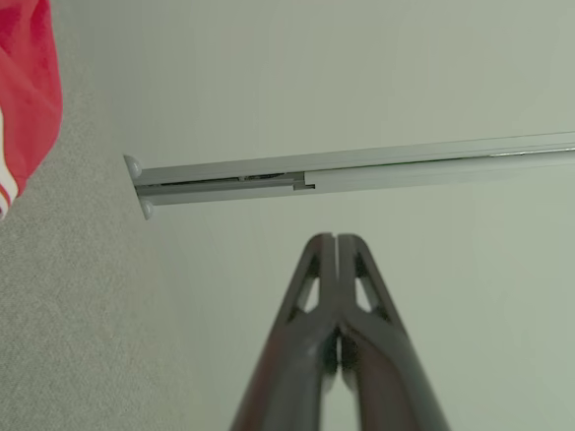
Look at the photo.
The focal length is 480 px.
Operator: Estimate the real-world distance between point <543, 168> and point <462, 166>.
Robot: Around 13.0 centimeters
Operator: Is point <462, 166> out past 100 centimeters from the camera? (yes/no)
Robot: No
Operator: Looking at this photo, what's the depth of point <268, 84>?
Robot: Around 67.7 centimeters
